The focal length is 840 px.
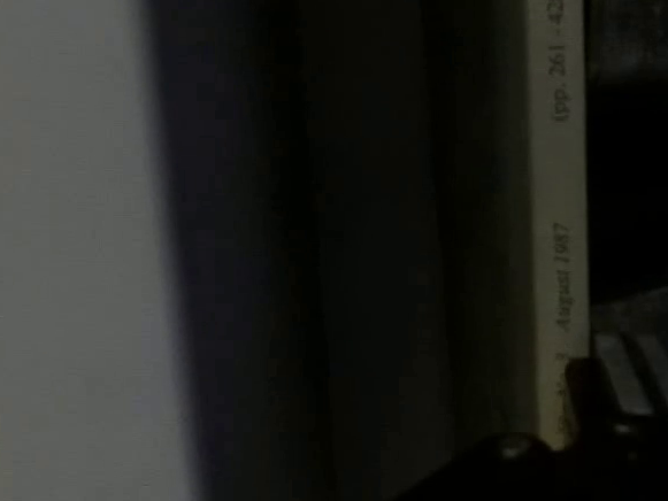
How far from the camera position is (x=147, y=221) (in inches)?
4.06

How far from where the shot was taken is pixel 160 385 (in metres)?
0.11

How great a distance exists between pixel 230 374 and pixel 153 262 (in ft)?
0.10

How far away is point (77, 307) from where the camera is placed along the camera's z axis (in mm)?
105

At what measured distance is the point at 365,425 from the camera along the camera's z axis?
38.3cm

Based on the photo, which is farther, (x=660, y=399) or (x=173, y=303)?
(x=660, y=399)

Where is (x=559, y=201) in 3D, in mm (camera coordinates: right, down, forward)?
(42, -9, 154)

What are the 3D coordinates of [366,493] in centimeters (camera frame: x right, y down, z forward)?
(1.5, 11.1, 38.2)

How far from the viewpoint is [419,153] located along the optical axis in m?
0.38

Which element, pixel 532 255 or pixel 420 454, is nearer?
pixel 532 255

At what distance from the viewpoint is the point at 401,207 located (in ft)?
1.26

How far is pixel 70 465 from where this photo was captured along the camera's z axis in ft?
0.35

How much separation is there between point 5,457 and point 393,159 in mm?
292

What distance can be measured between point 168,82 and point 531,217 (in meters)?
0.08

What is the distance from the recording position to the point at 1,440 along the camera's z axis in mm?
107

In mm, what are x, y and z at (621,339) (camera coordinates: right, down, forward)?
(55, 17, 155)

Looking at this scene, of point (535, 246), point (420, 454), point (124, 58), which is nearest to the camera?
point (124, 58)

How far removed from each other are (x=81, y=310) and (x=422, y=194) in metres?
0.29

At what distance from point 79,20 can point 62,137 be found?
0.042 ft

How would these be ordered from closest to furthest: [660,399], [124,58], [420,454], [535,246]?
[124,58]
[660,399]
[535,246]
[420,454]

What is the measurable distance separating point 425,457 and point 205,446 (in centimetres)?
28.7

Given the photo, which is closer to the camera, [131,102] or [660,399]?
[131,102]

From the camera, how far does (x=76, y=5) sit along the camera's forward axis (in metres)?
0.10
